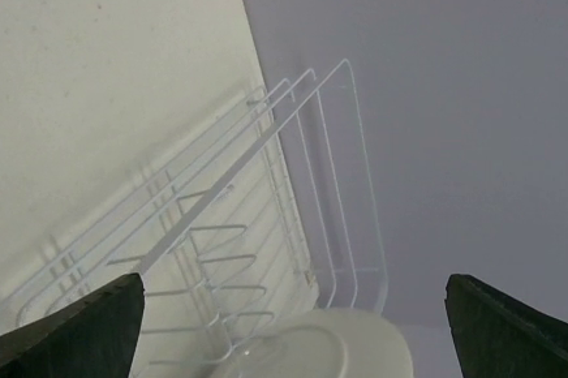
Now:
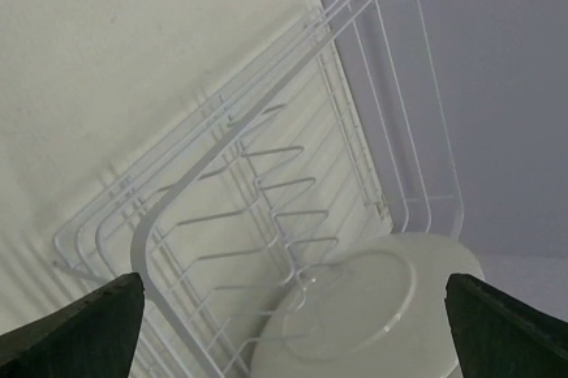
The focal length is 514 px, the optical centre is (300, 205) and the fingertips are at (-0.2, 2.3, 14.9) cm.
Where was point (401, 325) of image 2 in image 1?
out of view
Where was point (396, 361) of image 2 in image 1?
out of view
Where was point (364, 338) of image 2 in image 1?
out of view
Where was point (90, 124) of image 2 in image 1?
[35, 196]
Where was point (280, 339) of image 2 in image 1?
out of view
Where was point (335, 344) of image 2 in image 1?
out of view
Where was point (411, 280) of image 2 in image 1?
[343, 357]
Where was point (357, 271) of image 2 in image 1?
[290, 346]
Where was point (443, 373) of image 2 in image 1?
out of view
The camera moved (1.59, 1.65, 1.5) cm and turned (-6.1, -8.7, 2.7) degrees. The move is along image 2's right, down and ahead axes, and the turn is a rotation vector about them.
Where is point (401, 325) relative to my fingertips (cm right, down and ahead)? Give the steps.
Match in image 1: out of view, so can't triangulate
Depth by eye ≈ 34.3 cm
Right of the camera = (x - centre x) · depth / focal length = (401 - 300) · 34.3 / 514 = 6.7 cm
Down from the camera = (y - centre y) · depth / focal length = (325 - 205) · 34.3 / 514 = 8.0 cm
Offset = (right, down, depth) - fingertips = (6.7, 8.0, 34.3) - (-0.2, 2.3, 14.9) = (6.9, 5.7, 19.4) cm
Between the fingers? no
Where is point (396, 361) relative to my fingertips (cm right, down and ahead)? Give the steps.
Match in image 1: out of view, so can't triangulate
Depth by eye ≈ 33.0 cm
Right of the camera = (x - centre x) · depth / focal length = (396 - 300) · 33.0 / 514 = 6.2 cm
Down from the camera = (y - centre y) · depth / focal length = (361 - 205) · 33.0 / 514 = 10.0 cm
Offset = (right, down, depth) - fingertips = (6.2, 10.0, 33.0) - (-0.2, 2.3, 14.9) = (6.4, 7.7, 18.1) cm
Between the fingers? no
